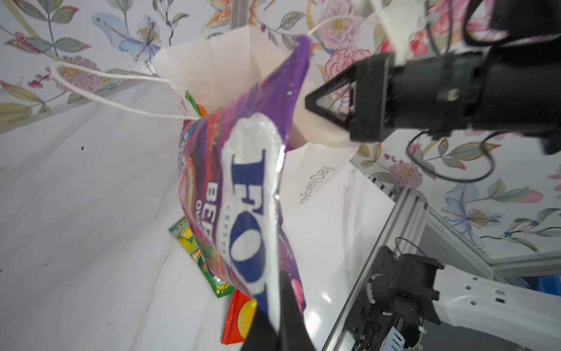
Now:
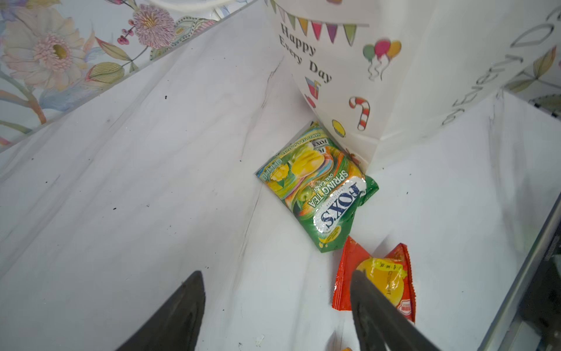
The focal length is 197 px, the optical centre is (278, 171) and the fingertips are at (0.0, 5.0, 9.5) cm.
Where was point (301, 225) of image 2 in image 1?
[204, 275]
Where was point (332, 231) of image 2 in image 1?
[227, 280]
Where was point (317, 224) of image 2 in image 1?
[216, 275]
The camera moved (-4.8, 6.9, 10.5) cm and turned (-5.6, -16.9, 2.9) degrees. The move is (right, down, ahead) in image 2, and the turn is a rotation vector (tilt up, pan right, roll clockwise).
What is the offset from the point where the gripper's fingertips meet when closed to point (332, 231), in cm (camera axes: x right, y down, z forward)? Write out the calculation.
Same point in image 1: (227, 280)
Lens distortion: small
Corrected for the turn = (227, 280) rotated by (5.6, 16.9, -2.9) degrees = (292, 254)
Parallax in x = 292 − 332 = -40 px
Pixels from centre = 292 − 278 = 14 px
Depth = (focal length × move right − pixels from centre × move ahead) / parallax = (197 × (-4.8) − 14 × 10.5) / (-40) = (-945.6 − 147) / (-40) = -1092.6 / (-40) = 27.3 cm
Right of the camera ≈ 7.5 cm
Down from the camera ≈ 7.8 cm
From the fingertips = (right, down, depth) − fingertips = (7.5, 7.8, 27.3) − (0.0, 5.0, 9.5) = (7.5, 2.8, 17.8) cm
Between the fingers? no
